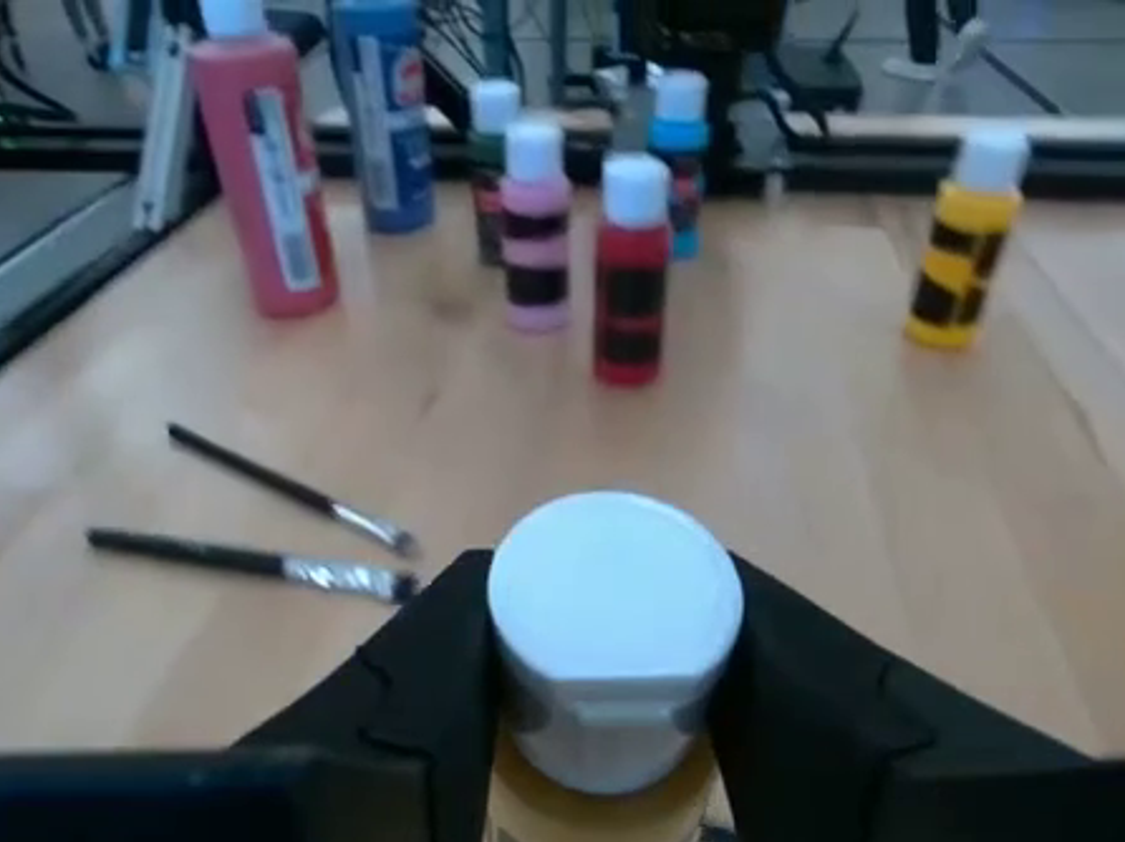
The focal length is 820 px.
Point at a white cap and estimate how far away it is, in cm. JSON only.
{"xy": [614, 581], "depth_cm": 8.7}
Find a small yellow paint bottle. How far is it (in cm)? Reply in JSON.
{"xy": [977, 200], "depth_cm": 36.2}
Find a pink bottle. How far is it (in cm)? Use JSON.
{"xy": [243, 61], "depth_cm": 37.1}
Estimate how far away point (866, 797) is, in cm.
6.2
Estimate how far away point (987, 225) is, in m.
0.364
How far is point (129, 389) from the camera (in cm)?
39.9
